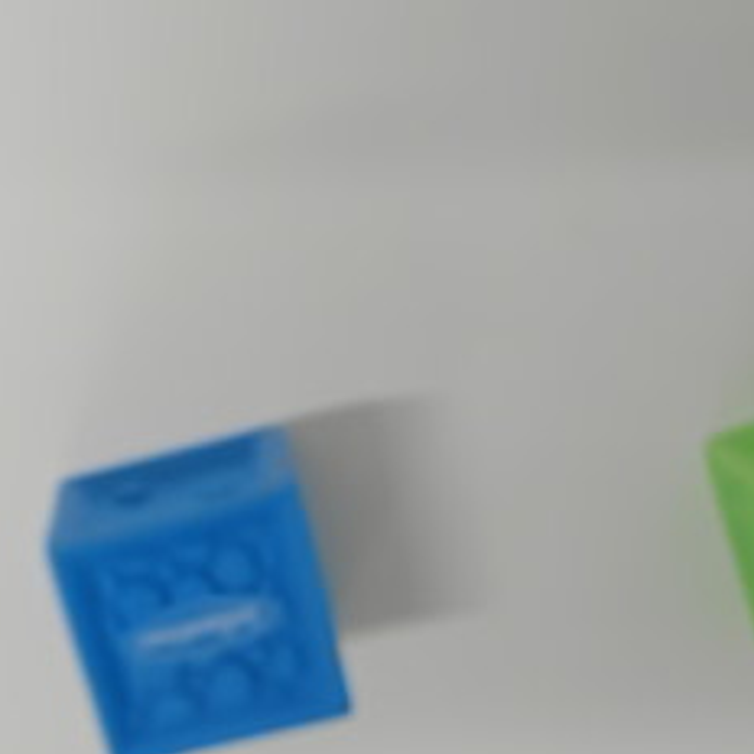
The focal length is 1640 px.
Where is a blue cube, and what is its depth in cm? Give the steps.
Location: (190, 573)
Opposite edges: (73, 630), (318, 567)
Size in pixels = sqrt((318 - 73)^2 + (630 - 567)^2) = 253 px
True size: about 5.3 cm
Depth = focal length * true size / size in pixels = 1640 * 5.3 / 253 = 34.4 cm
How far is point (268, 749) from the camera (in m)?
0.407
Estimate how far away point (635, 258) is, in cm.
36.7
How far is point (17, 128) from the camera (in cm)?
35.9
